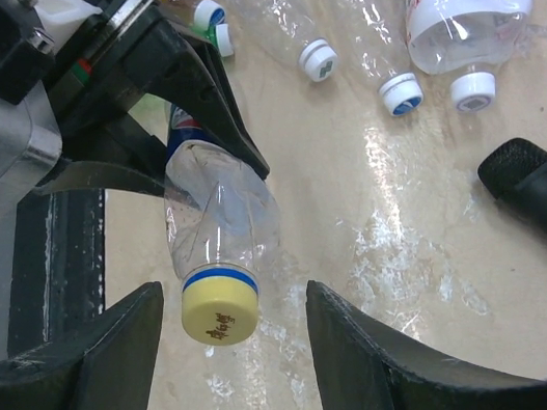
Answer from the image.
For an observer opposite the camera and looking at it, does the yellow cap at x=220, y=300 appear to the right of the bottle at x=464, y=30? yes
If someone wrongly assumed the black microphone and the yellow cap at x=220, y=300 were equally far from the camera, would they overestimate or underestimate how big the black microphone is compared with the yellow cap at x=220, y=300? underestimate
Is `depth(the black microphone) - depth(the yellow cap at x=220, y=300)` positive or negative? positive
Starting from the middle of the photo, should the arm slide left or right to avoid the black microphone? left
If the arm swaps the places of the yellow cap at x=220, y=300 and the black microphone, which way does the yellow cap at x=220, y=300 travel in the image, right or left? right
